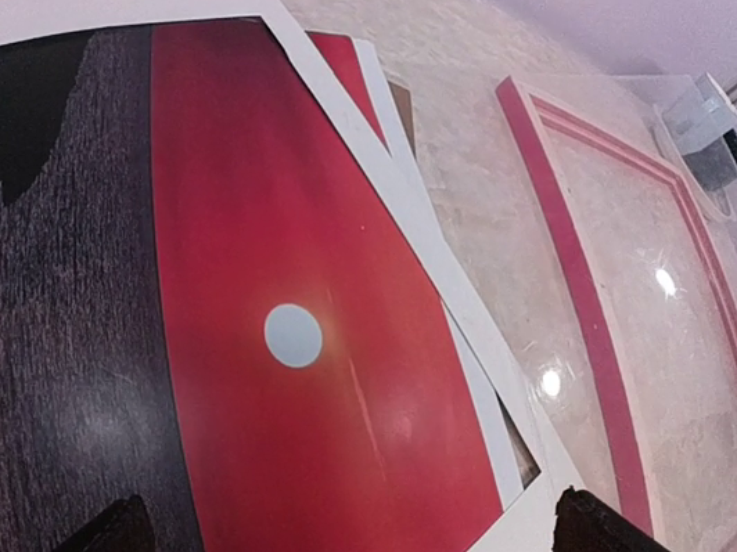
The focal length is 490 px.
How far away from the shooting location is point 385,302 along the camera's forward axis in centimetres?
22.0

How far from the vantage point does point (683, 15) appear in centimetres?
52.5

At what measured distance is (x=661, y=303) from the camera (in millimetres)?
380

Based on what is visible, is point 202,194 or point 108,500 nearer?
point 108,500

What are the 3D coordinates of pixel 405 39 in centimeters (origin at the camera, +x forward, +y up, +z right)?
(35.0, 18.4, 3.0)

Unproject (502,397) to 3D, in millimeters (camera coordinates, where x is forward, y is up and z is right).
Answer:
(230, -59, 66)

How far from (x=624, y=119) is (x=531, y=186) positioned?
324 millimetres

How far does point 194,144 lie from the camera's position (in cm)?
20.7

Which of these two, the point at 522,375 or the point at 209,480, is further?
the point at 522,375

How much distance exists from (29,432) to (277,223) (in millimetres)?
132

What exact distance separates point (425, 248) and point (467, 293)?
0.105 ft

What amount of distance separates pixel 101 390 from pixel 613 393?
0.273 m

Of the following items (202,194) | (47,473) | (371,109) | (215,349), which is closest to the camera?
(47,473)

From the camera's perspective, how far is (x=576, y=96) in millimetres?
490

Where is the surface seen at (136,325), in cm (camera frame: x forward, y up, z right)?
(16.1, -1.8, -8.3)

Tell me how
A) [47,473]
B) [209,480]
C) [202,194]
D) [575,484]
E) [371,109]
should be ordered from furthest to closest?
[371,109], [575,484], [202,194], [209,480], [47,473]

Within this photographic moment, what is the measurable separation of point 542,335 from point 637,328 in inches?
4.93

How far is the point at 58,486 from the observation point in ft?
0.406

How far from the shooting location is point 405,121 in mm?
293

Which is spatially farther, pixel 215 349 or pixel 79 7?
pixel 79 7

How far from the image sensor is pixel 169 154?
0.199 meters

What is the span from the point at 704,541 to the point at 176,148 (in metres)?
0.447

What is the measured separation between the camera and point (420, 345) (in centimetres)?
21.9
